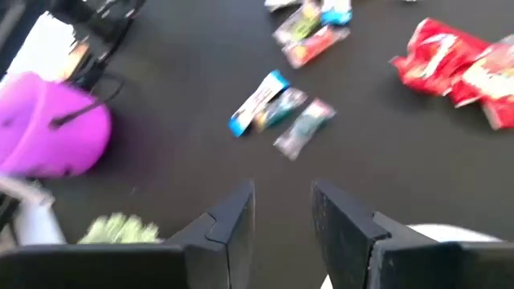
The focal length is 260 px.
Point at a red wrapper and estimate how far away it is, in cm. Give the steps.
Pixel: (445, 49)
Edges: (413, 88), (457, 29)
Apparent size = sqrt((457 - 413)**2 + (88 - 29)**2) = 74 px
True size ~ 7.4 cm
Distance from the camera = focal length * true size / apparent size = 260 * 7.4 / 74 = 26.0 cm
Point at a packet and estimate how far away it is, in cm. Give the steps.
Pixel: (318, 112)
Edges: (282, 153), (325, 103)
Apparent size = sqrt((325 - 282)**2 + (153 - 103)**2) = 66 px
True size ~ 8.1 cm
Distance from the camera = focal length * true size / apparent size = 260 * 8.1 / 66 = 31.9 cm
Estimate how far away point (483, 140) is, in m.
0.244
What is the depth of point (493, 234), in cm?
22.5
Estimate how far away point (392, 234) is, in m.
0.062
